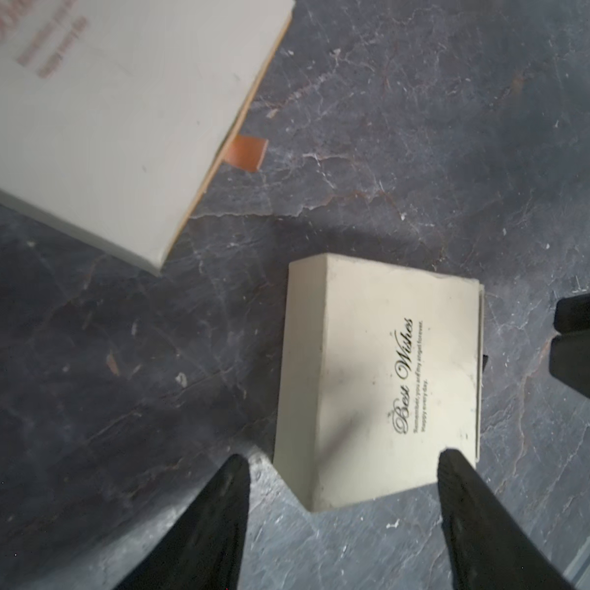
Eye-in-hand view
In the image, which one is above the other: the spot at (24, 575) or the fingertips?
The fingertips appear above the spot at (24, 575) in the image.

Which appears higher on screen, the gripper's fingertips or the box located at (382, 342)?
The box located at (382, 342) is higher in the photo.

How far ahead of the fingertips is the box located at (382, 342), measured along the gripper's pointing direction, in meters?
Around 0.038 meters forward.

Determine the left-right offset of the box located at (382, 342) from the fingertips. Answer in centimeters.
Approximately 1.5 centimeters right.

